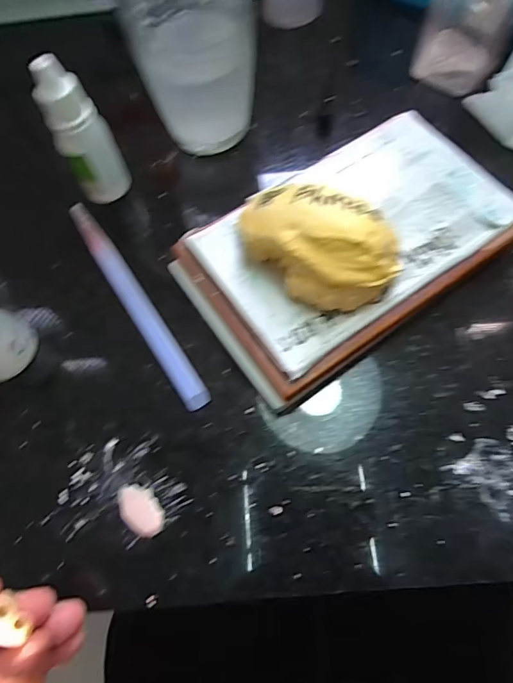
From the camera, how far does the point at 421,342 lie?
0.206 metres

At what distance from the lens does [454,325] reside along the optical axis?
20.9 centimetres

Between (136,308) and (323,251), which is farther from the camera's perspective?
(136,308)

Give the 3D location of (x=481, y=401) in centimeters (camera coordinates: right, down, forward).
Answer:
(10.3, 2.7, 19.4)

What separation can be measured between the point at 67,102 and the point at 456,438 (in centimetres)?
23.5

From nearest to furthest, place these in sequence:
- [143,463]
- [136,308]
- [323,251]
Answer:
1. [323,251]
2. [143,463]
3. [136,308]

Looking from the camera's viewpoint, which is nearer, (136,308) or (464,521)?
(464,521)

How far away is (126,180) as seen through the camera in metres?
0.247

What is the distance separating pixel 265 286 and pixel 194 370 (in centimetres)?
5.3

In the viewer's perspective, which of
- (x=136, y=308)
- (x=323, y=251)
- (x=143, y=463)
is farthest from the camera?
(x=136, y=308)

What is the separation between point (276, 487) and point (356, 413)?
49 mm

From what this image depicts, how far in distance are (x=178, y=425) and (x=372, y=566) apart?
0.332 ft

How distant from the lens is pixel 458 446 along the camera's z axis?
7.36 inches

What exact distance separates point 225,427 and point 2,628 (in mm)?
105

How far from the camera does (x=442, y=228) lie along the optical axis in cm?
20.4

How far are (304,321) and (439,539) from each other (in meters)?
0.105

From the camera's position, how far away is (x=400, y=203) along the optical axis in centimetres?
21.0

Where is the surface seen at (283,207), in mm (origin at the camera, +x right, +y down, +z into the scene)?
(11, -55, 176)

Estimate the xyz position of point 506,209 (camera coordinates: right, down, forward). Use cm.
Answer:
(12.1, -6.4, 20.6)

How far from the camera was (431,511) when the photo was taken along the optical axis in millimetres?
178

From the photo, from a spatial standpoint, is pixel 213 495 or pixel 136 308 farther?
pixel 136 308

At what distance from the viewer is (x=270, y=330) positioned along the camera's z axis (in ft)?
0.609

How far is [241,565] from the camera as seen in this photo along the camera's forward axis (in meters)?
0.174
